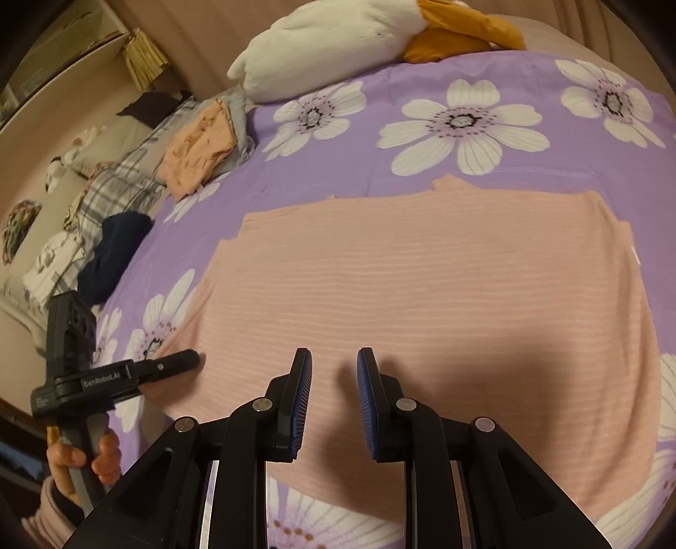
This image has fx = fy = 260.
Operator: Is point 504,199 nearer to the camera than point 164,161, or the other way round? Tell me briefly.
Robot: Depth-wise, of point 164,161 and point 504,199, the nearer is point 504,199.
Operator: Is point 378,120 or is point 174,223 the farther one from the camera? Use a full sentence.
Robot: Of point 378,120 and point 174,223, the one sitting further away is point 174,223.
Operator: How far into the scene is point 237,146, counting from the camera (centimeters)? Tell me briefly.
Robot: From the lens, point 237,146 is about 48.7 cm away.
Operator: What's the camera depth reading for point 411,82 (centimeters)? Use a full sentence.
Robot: The distance between the camera and point 411,82 comes out to 32.1 cm.
